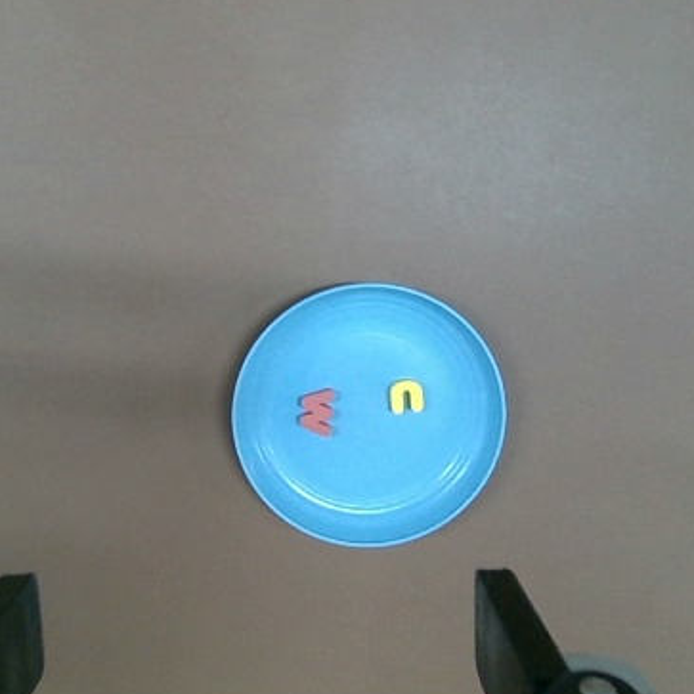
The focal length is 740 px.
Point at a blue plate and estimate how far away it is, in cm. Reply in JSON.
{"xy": [369, 404], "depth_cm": 55.1}
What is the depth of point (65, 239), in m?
0.539
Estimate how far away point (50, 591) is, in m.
0.582
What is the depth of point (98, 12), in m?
0.515
